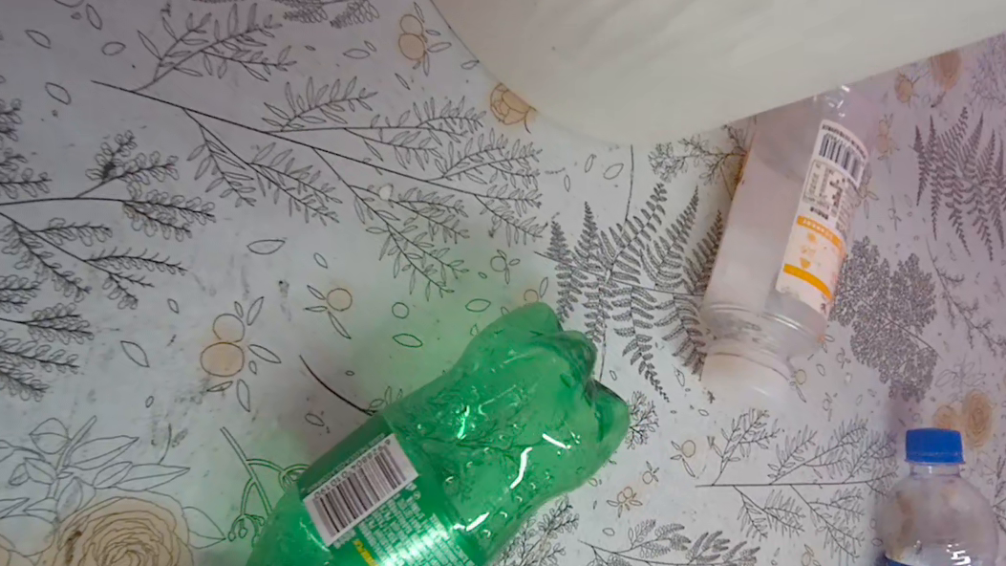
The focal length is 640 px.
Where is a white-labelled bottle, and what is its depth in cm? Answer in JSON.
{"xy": [769, 295], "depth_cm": 28.6}
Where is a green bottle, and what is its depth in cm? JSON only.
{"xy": [432, 483], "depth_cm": 19.3}
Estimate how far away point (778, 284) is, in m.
0.286
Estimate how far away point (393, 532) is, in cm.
18.9
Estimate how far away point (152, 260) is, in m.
0.209
